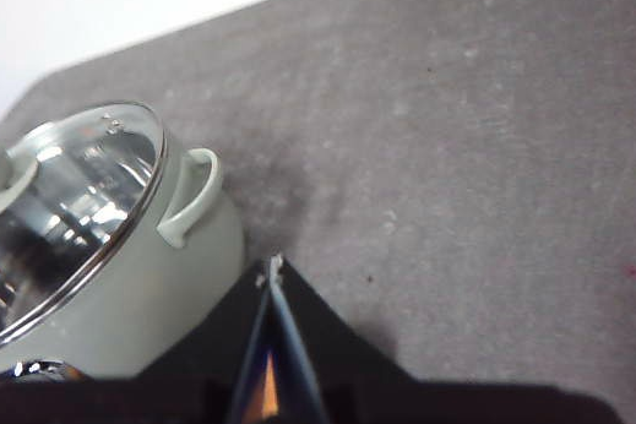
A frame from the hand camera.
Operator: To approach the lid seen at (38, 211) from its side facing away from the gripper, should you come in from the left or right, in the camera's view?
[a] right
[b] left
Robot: b
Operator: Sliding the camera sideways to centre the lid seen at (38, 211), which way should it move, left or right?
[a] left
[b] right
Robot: a
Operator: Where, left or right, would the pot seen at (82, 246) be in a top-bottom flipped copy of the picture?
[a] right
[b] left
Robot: b
